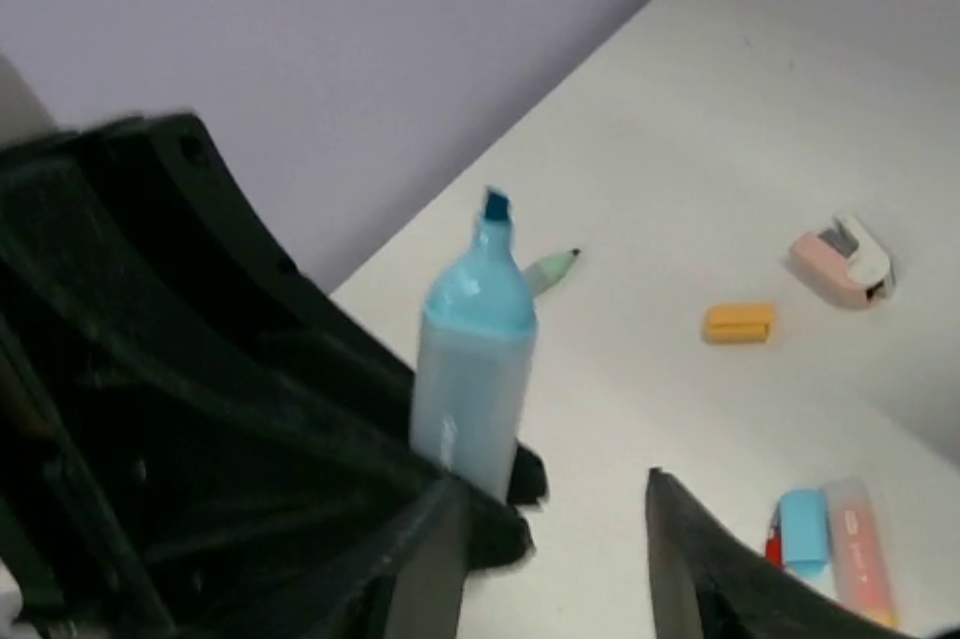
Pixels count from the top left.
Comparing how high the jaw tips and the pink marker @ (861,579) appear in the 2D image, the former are higher.
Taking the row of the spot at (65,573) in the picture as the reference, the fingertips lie above it.
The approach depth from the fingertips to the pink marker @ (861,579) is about 9.5 cm.
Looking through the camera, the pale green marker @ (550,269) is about 57.6 cm away.
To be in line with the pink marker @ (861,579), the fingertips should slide 14.7 cm right.
